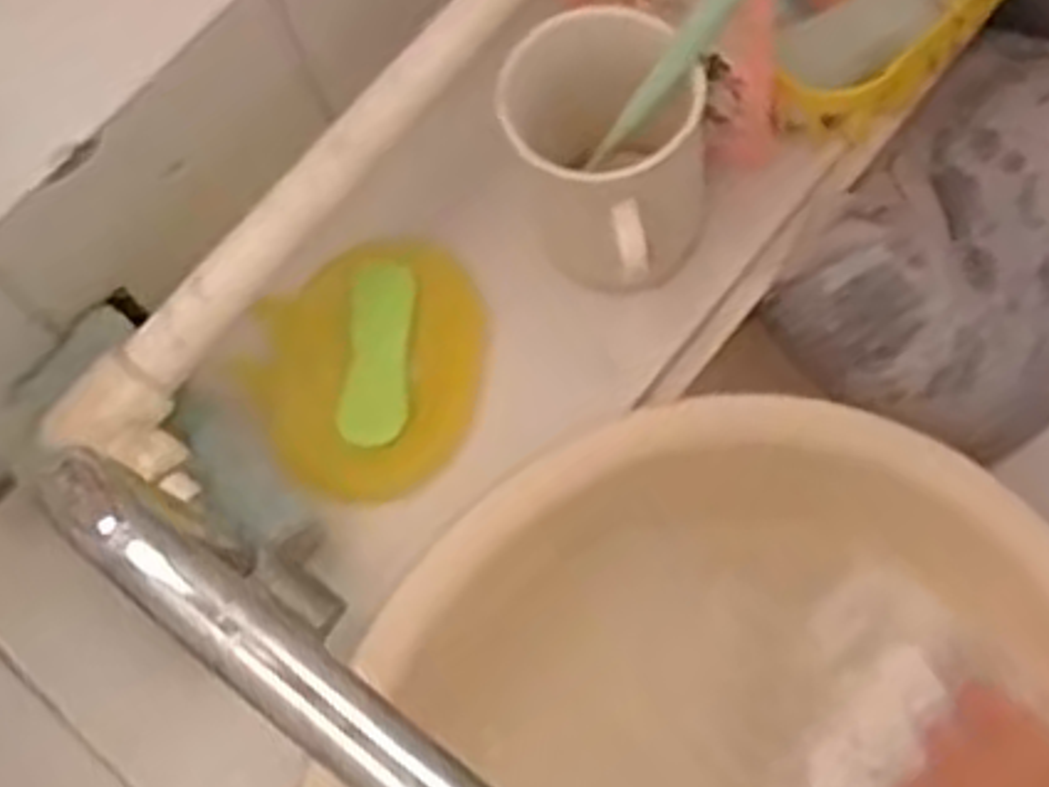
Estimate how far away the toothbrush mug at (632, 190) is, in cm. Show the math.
Endpoints: (602, 5), (600, 291)
Actual size ≈ 11.4 cm
Apparent size = √((602 − 600)² + (291 − 5)²) = 286 px
Focal length ≈ 1480 px
Depth = focal length × actual size / apparent size = 1480 × 11.4 / 286 = 59.0 cm
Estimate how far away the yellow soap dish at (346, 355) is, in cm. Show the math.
Endpoints: (362, 243), (361, 505)
Actual size ≈ 10.8 cm
Apparent size = √((362 − 361)² + (505 − 243)²) = 262 px
Depth = focal length × actual size / apparent size = 1480 × 10.8 / 262 = 61.0 cm
